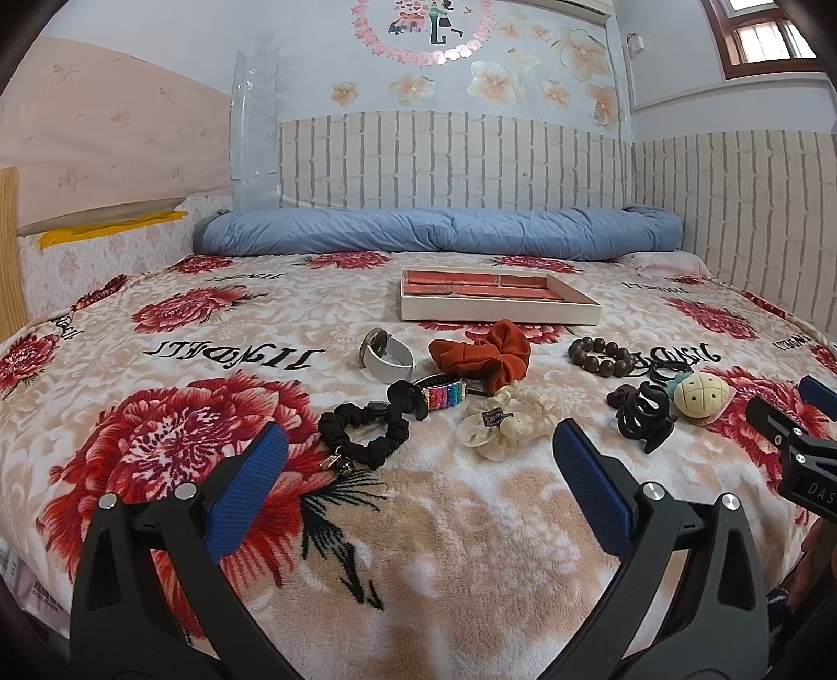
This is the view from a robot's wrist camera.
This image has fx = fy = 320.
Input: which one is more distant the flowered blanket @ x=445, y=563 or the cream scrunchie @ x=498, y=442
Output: The cream scrunchie is farther.
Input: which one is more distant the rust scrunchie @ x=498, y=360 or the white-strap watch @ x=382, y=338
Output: The white-strap watch is farther.
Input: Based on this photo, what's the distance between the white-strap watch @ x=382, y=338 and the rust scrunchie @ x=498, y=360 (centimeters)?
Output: I get 13.6 centimeters.
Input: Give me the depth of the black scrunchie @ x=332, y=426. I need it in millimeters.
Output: Looks like 216 millimeters.
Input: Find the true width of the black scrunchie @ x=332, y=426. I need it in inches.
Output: 2.4 inches
